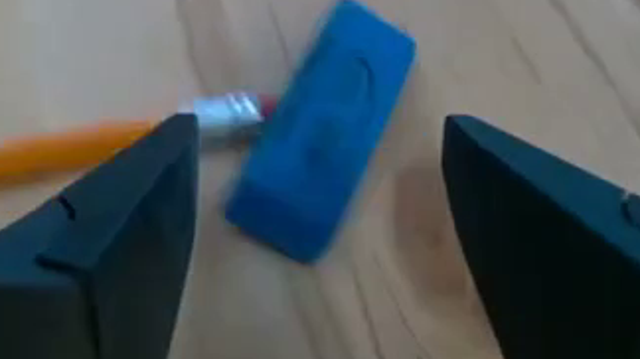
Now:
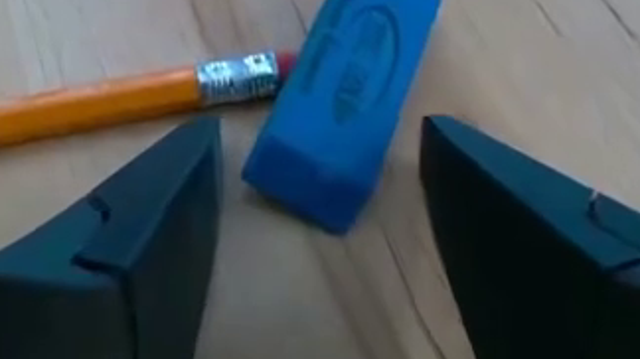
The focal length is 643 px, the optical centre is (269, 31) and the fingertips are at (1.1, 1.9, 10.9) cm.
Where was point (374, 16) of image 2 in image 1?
[351, 63]
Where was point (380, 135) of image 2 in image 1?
[348, 177]
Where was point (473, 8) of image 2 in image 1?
[456, 57]
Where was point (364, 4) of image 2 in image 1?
[342, 51]
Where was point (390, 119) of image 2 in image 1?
[360, 163]
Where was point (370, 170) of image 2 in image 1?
[338, 210]
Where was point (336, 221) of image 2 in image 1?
[306, 255]
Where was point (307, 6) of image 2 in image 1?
[295, 52]
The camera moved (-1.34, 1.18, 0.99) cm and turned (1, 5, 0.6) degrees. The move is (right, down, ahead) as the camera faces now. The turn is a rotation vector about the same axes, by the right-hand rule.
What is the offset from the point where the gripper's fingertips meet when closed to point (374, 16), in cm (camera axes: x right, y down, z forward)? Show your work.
In image 1: (351, 63)
Lens distortion: small
Without the rotation = (351, 63) rotated by (-1, -5, -0.6) degrees = (295, 73)
Disparity in x = 295 - 374 = -79 px
Pixels from centre = 295 - 269 = 26 px
Depth = (focal length * move right - pixels from centre * move ahead) / disparity = (643 * (-1.34) - 26 * 0.99) / (-79) = (-861.62 - 25.74) / (-79) = -887.36 / (-79) = 11.2 cm
Right of the camera = (x - centre x) * depth / focal length = (374 - 269) * 11.2 / 643 = 1.8 cm
Down from the camera = (y - centre y) * depth / focal length = (16 - 31) * 11.2 / 643 = -0.3 cm
Offset = (right, down, depth) - fingertips = (1.8, -0.3, 11.2) - (1.1, 1.9, 10.9) = (0.7, -2.2, 0.3) cm
Is that point where the fingertips would close? no
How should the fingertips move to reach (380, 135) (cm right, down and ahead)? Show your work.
In image 1: (348, 177)
Lens distortion: small
Without the rotation = (348, 177) rotated by (-1, -5, -0.6) degrees = (293, 187)
Disparity in x = 293 - 380 = -87 px
Pixels from centre = 293 - 269 = 24 px
Depth = (focal length * move right - pixels from centre * move ahead) / disparity = (643 * (-1.34) - 24 * 0.99) / (-87) = (-861.62 - 23.76) / (-87) = -885.38 / (-87) = 10.2 cm
Right of the camera = (x - centre x) * depth / focal length = (380 - 269) * 10.2 / 643 = 1.8 cm
Down from the camera = (y - centre y) * depth / focal length = (135 - 31) * 10.2 / 643 = 1.6 cm
Offset = (right, down, depth) - fingertips = (1.8, 1.6, 10.2) - (1.1, 1.9, 10.9) = (0.7, -0.3, -0.7) cm
Is that point where the fingertips would close? yes
